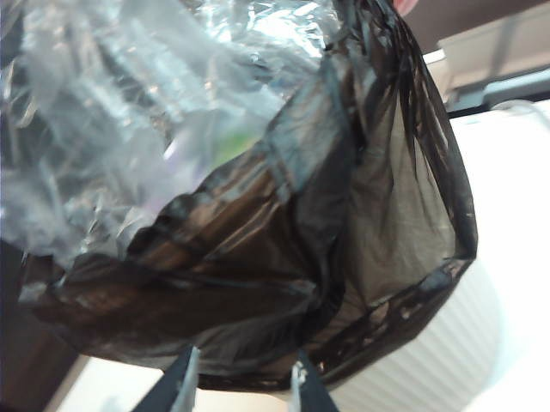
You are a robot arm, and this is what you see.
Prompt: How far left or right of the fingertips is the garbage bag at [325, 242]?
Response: Right by 2.3 centimeters

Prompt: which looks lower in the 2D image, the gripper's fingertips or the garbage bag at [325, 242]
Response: The gripper's fingertips

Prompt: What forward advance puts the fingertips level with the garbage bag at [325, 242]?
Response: 4.3 centimeters

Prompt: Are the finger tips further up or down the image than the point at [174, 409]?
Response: Up

